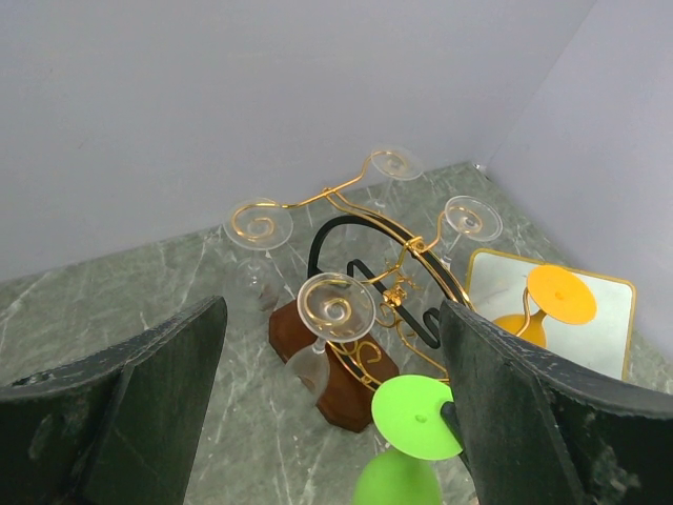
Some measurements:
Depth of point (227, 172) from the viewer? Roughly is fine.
Around 25 in.
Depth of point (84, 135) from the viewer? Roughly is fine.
Around 19 in.
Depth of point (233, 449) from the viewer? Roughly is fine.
Around 21 in.
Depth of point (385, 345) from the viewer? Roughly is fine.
Around 26 in.
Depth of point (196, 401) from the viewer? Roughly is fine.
Around 5 in.
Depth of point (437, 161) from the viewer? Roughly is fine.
Around 38 in.
